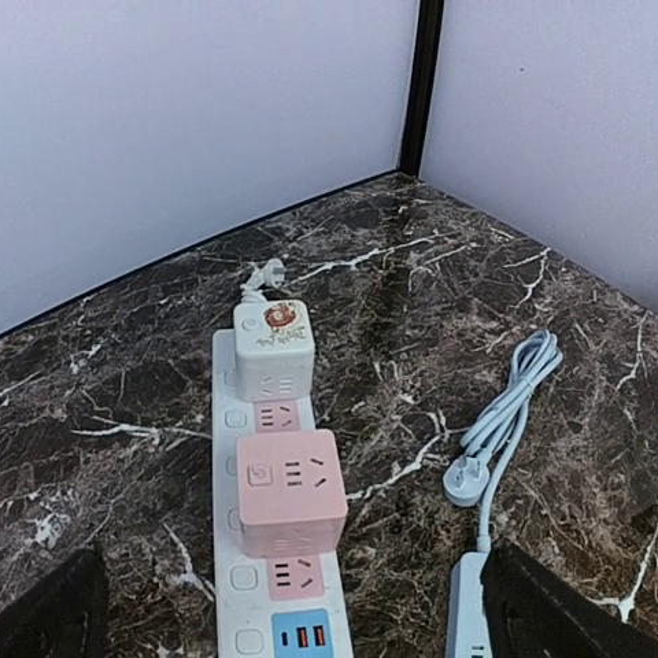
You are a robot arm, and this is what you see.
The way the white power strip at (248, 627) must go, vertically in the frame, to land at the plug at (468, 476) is up.
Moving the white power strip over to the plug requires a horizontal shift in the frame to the right.
